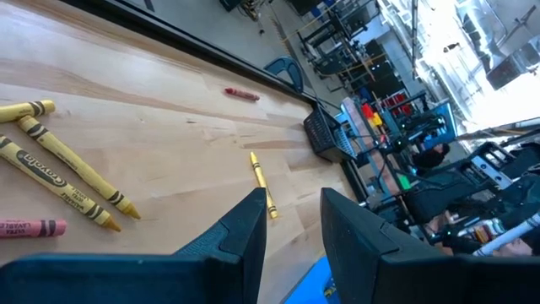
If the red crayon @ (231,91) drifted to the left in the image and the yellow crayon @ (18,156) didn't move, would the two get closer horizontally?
yes
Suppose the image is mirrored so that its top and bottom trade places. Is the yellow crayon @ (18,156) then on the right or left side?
left
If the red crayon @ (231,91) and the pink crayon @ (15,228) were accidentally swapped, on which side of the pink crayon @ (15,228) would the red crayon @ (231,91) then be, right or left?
left
